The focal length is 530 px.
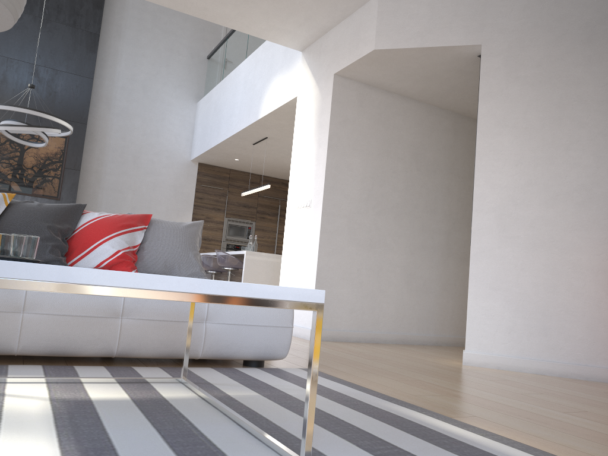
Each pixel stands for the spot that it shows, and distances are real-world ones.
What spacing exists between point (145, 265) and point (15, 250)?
1621 mm

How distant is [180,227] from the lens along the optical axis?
3.42m

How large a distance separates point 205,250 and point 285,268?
4.21 meters

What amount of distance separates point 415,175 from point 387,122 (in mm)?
625

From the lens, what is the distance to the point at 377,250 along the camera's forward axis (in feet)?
16.8

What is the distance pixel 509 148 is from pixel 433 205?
1.55m

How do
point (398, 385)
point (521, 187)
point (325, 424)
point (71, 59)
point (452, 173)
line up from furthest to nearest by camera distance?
1. point (71, 59)
2. point (452, 173)
3. point (521, 187)
4. point (398, 385)
5. point (325, 424)

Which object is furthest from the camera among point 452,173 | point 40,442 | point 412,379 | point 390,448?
point 452,173

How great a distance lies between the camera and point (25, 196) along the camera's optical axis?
25.2 feet

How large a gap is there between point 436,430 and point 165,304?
1405 mm

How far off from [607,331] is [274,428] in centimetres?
300

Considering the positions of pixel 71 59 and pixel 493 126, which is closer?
pixel 493 126

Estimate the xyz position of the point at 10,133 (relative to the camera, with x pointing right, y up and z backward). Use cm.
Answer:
(-344, 111, -617)

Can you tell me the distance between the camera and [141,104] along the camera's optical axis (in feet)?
29.1

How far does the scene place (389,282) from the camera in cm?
517

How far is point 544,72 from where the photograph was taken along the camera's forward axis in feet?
13.2

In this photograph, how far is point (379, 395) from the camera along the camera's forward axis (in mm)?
2306

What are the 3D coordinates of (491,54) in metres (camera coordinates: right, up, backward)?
(1.48, 1.37, -4.15)

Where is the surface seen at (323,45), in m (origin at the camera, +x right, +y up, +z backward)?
(0.20, 1.83, -5.27)

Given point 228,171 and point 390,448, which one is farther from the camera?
point 228,171

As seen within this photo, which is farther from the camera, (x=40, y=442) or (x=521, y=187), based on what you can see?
(x=521, y=187)

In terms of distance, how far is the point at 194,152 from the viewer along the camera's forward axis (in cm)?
905

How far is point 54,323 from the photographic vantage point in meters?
2.33
